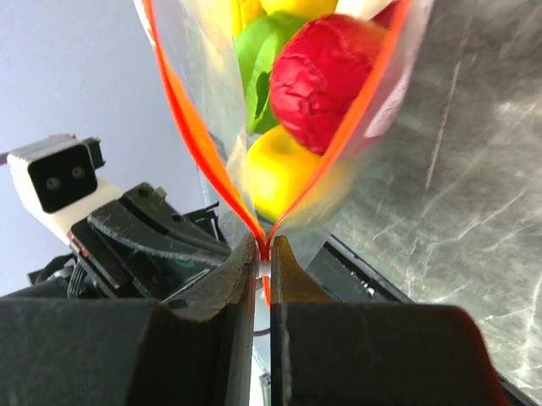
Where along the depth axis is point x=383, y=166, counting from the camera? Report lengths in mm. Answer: roughly 264mm
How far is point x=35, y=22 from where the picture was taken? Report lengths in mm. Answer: roughly 484mm
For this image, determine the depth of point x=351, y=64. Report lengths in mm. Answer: roughly 152mm
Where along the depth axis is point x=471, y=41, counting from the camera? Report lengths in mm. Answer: roughly 178mm
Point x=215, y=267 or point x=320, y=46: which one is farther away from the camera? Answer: point x=215, y=267
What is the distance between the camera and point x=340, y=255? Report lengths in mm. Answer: roughly 359mm
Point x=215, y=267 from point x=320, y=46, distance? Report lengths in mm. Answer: roughly 135mm
